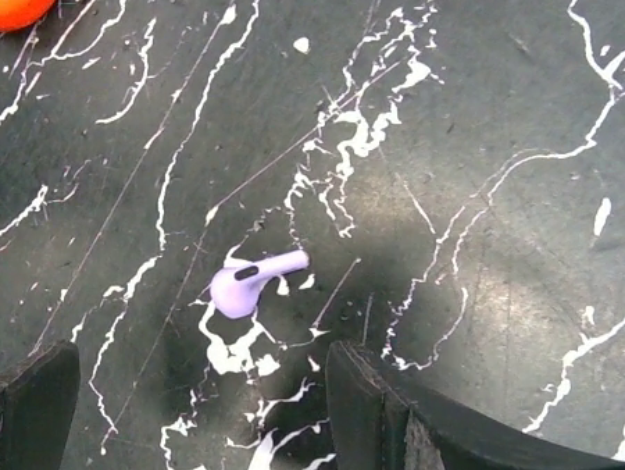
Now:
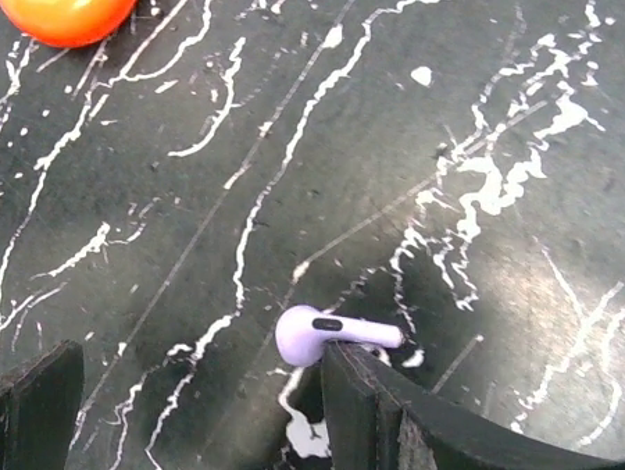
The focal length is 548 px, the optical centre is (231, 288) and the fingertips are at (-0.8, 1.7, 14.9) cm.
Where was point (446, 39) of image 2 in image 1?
[319, 14]
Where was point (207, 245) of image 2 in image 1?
[132, 198]
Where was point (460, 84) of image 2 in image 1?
[332, 50]
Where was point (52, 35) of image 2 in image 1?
out of view
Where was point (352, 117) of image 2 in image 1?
[247, 82]
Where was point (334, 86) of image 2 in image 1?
[231, 57]
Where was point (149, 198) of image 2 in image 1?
[81, 161]
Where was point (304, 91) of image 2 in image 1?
[207, 61]
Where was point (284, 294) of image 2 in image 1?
[199, 236]
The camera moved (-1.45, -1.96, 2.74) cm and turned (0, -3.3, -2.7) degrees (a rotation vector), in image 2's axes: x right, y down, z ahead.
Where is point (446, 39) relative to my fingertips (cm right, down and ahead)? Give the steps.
Match in image 1: (319, 14)
Lens distortion: small
Without the rotation = (319, 14) rotated by (0, 3.3, 2.7) degrees = (365, 16)
Shift in x = 365 - 446 = -81 px
Pixels from centre = 365 - 231 = 134 px
Depth = (focal length × move right - pixels from centre × move ahead) / shift = (548 × (-1.45) - 134 × 2.74) / (-81) = (-794.6 - 367.16) / (-81) = -1161.76 / (-81) = 14.3 cm
Right of the camera = (x - centre x) × depth / focal length = (446 - 231) × 14.3 / 548 = 5.6 cm
Down from the camera = (y - centre y) × depth / focal length = (39 - 288) × 14.3 / 548 = -6.5 cm
Offset = (right, down, depth) - fingertips = (5.6, -6.5, 14.3) - (-0.8, 1.7, 14.9) = (6.4, -8.2, -0.6) cm
If I closed now, would that point be between the fingertips? no
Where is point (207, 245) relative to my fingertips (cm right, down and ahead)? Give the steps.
Match in image 1: (132, 198)
Lens distortion: small
Without the rotation = (132, 198) rotated by (0, 3.3, 2.7) degrees = (169, 195)
Shift in y = 195 - 245 = -50 px
Pixels from centre = 195 - 288 = -93 px
Depth = (focal length × move down - pixels from centre × move ahead) / shift = (548 × (-1.96) - (-93) × 2.74) / (-50) = (-1074.08 - (-254.82)) / (-50) = -819.26 / (-50) = 16.4 cm
Right of the camera = (x - centre x) × depth / focal length = (207 - 231) × 16.4 / 548 = -0.7 cm
Down from the camera = (y - centre y) × depth / focal length = (245 - 288) × 16.4 / 548 = -1.3 cm
Offset = (right, down, depth) - fingertips = (-0.7, -1.3, 16.4) - (-0.8, 1.7, 14.9) = (0.1, -3.0, 1.5) cm
If I closed now, would that point be between the fingertips? no
